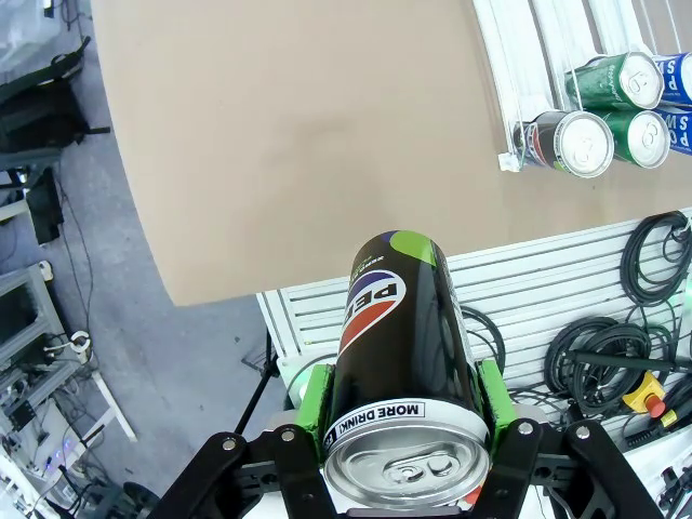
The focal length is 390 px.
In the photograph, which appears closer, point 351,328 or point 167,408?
point 351,328

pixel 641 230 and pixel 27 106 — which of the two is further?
pixel 27 106

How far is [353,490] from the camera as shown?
10.7cm

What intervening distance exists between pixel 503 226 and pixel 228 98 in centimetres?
36.4

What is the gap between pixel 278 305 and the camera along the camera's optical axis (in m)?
0.689

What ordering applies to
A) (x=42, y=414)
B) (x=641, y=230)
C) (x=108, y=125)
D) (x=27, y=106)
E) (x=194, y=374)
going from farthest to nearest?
1. (x=42, y=414)
2. (x=194, y=374)
3. (x=108, y=125)
4. (x=27, y=106)
5. (x=641, y=230)

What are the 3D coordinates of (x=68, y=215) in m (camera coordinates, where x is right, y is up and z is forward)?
(-1.339, 0.233, 1.570)

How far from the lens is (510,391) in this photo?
2.245ft

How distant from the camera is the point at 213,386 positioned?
70.24 inches

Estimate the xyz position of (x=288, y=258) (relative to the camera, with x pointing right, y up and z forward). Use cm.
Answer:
(-7.1, 0.6, 49.5)

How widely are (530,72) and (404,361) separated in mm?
396

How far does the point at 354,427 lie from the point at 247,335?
1619 mm

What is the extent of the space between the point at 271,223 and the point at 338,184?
9.8 cm

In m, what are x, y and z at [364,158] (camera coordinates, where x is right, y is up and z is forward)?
(0.024, 0.120, 0.437)

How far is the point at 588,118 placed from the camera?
257mm

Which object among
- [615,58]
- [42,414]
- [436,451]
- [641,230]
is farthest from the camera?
[42,414]

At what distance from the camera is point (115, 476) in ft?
7.666

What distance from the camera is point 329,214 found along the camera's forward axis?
0.466 metres

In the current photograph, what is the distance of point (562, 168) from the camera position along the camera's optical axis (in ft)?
0.939

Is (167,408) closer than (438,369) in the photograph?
No

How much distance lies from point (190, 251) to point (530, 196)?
44.5 cm

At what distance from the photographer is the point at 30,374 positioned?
179.4 cm

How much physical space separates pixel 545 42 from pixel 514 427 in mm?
429
